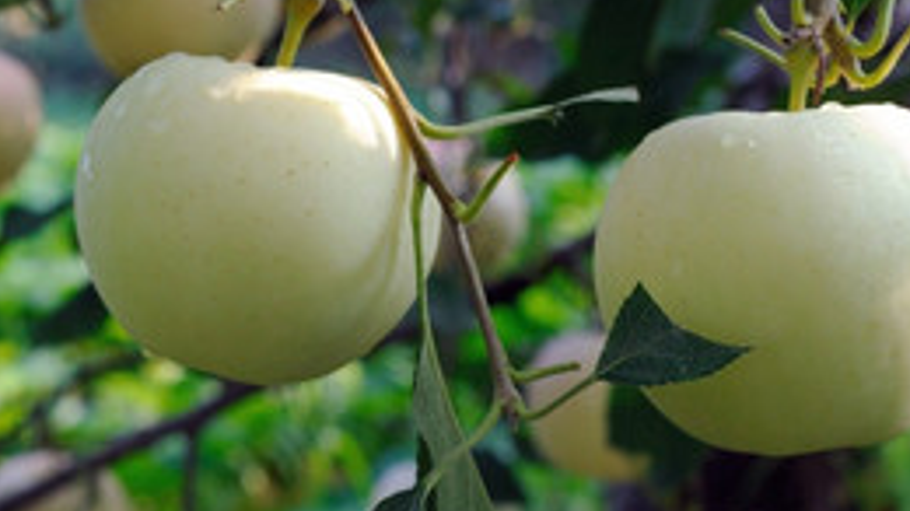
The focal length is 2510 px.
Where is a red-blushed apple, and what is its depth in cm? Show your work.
Position in the image: (250, 218)
Endpoints: (85, 152), (414, 281)
Size in pixels = √((414 − 85)² + (281 − 152)²) = 353 px
Real size ≈ 6.9 cm
Distance from the camera = focal length × real size / size in pixels = 2510 × 6.9 / 353 = 49.1 cm
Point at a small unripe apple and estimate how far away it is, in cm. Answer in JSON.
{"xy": [806, 267], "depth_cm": 48.0}
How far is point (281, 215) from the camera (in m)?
0.48
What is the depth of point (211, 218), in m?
0.49
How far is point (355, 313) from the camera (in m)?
0.50
